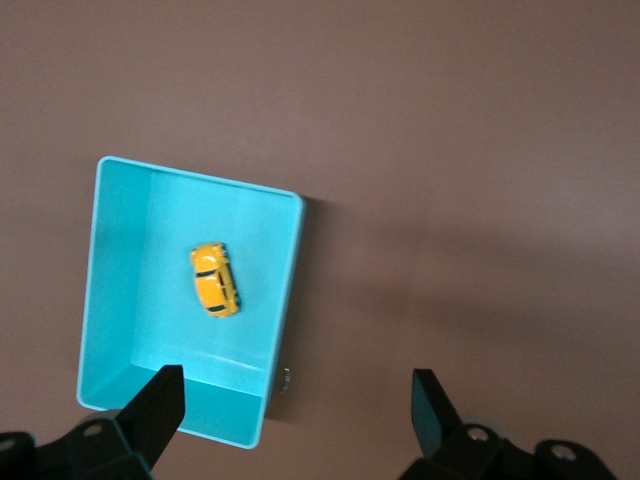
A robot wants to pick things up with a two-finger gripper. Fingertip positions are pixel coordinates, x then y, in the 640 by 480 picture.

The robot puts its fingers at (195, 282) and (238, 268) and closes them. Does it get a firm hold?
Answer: Yes

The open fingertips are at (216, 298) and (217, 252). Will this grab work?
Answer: No

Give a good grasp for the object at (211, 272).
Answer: [[192, 284], [243, 269]]

